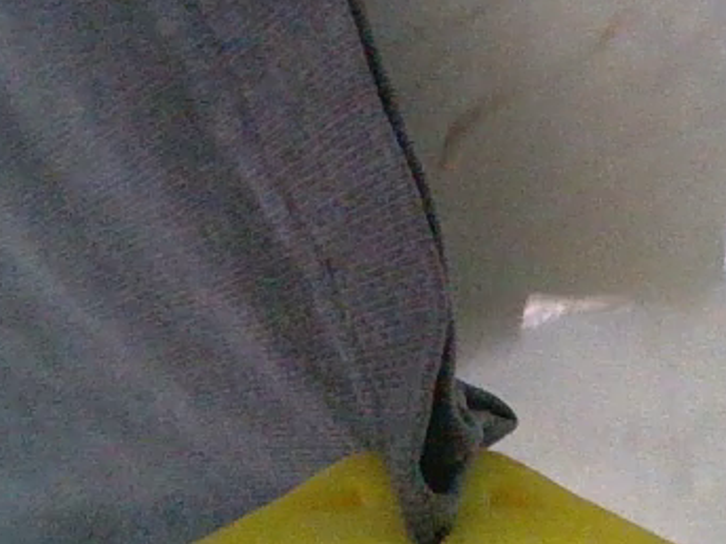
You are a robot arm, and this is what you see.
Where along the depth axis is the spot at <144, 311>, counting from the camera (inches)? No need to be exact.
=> ~5 inches
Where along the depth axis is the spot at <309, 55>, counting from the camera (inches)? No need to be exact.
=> ~4 inches
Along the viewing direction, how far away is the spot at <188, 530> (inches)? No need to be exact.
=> ~6 inches
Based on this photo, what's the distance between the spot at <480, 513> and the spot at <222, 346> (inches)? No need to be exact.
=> ~2 inches
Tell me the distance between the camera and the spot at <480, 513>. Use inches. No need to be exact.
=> ~3 inches
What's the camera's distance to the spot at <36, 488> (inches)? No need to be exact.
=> ~6 inches
